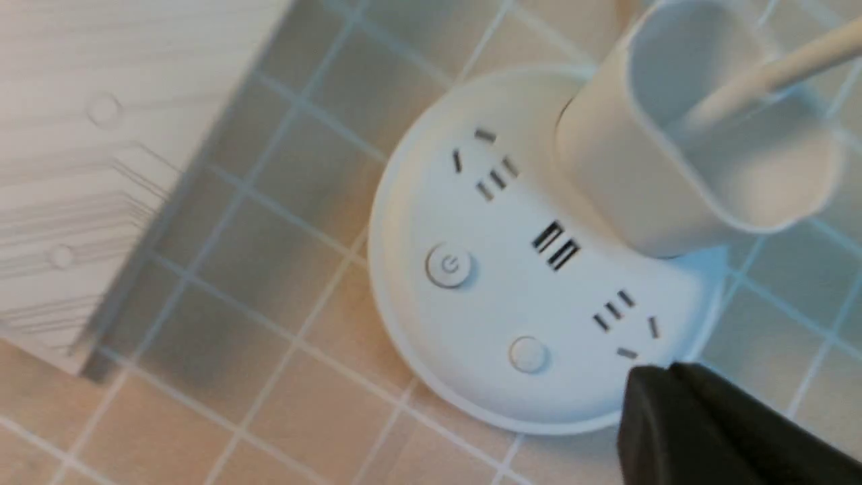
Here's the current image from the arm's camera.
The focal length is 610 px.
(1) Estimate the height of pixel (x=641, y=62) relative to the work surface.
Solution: It's 8.3 centimeters up.
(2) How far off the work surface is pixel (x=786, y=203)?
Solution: Its height is 8.0 centimeters.
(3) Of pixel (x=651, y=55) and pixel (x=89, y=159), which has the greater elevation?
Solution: It's pixel (x=651, y=55).
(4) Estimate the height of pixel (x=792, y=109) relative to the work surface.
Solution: Its height is 8.9 centimeters.
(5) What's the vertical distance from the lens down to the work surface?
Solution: It's 24.2 centimeters up.
